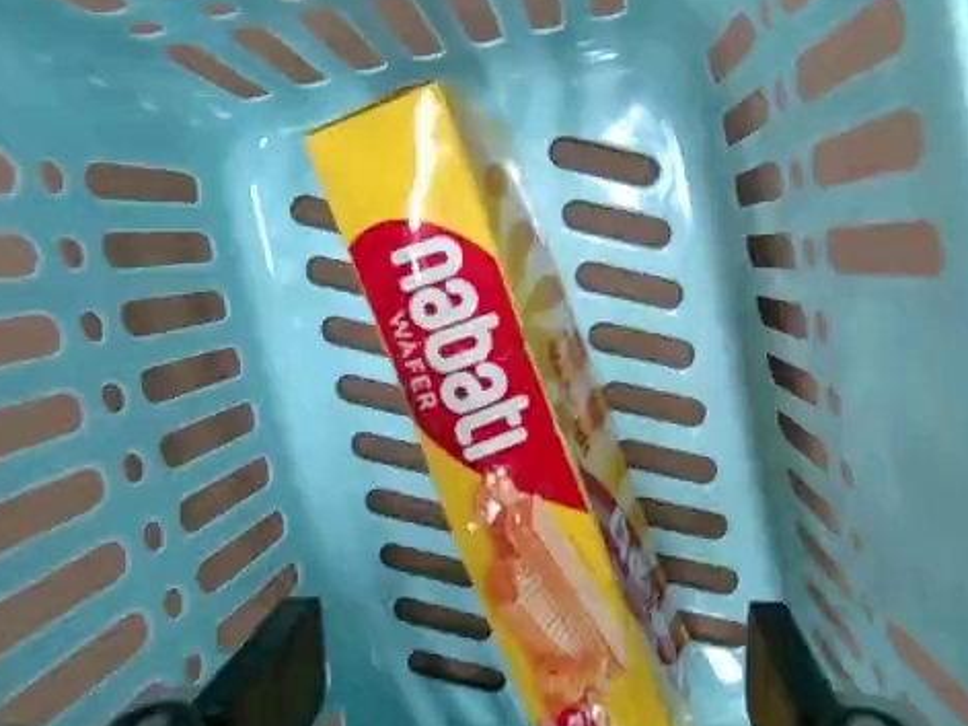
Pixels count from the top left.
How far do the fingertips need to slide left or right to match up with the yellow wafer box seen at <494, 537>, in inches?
About 0.5 in to the left, I think.
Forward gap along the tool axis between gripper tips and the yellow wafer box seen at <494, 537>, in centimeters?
4.2 cm from the fingertips.
